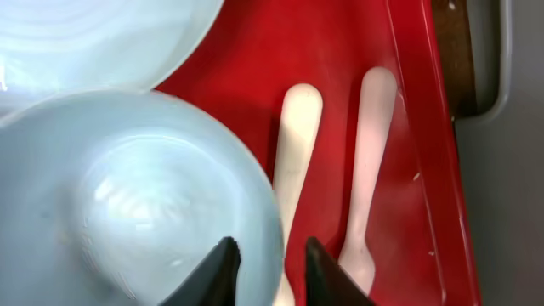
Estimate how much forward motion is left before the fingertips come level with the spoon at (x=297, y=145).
The spoon at (x=297, y=145): 6.7 cm.
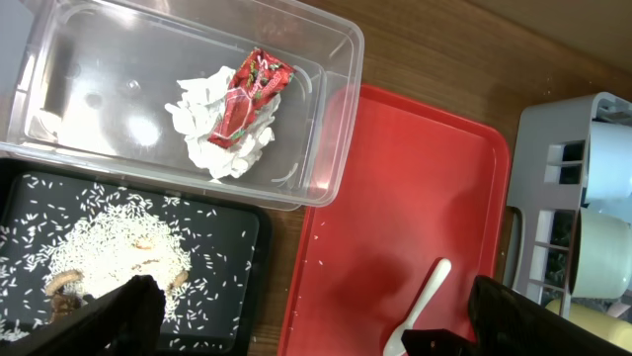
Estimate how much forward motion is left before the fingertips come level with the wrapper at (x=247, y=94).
The wrapper at (x=247, y=94): 28.1 cm.
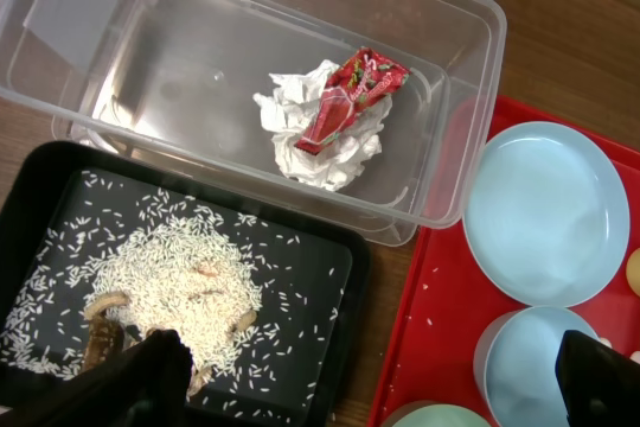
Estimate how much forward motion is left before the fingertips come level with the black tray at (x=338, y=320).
The black tray at (x=338, y=320): 19.2 cm.
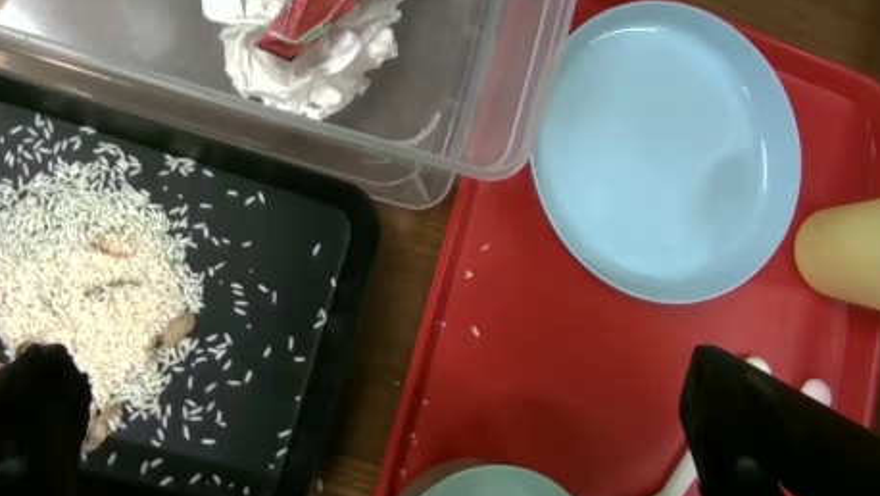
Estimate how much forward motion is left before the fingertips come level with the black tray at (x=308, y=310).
The black tray at (x=308, y=310): 19.8 cm.
